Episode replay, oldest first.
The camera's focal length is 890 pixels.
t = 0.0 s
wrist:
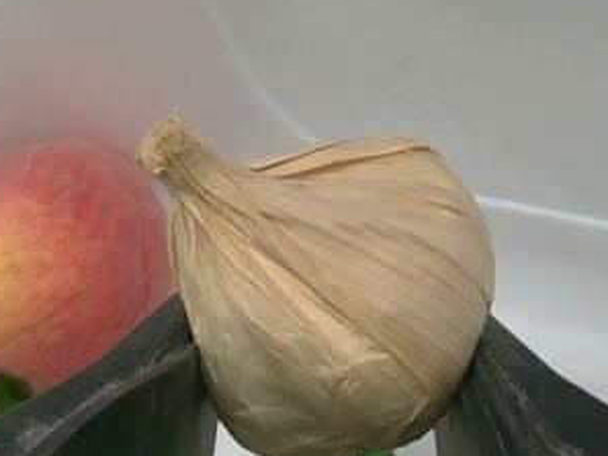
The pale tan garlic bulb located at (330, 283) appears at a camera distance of 0.107m.
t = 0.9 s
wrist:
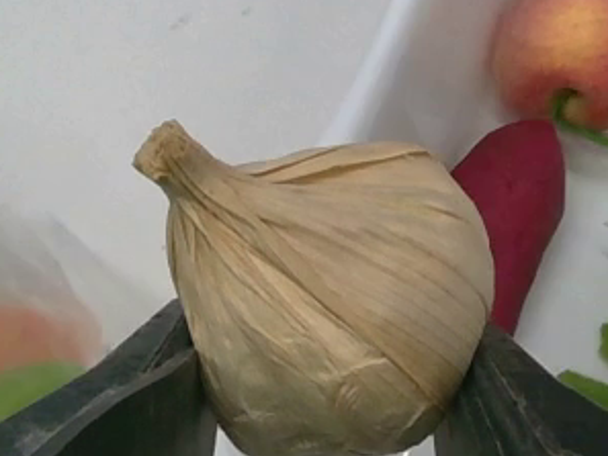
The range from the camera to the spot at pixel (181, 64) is 0.454m.
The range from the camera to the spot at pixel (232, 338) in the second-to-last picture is 0.109m.
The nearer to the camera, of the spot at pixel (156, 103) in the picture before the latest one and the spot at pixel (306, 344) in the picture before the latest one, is the spot at pixel (306, 344) in the picture before the latest one.
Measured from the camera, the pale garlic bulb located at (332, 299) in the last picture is 0.108m away.
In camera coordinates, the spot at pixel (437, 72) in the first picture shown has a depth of 0.204m.
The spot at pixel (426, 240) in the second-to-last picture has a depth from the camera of 0.114m.
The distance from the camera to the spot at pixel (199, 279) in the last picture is 0.112m.
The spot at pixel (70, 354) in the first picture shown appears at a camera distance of 0.212m.
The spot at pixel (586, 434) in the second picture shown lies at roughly 0.089m from the camera.
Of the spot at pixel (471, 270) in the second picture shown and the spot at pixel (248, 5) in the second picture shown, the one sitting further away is the spot at pixel (248, 5) in the second picture shown.
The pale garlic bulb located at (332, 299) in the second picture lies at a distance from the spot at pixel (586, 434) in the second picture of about 0.034m.
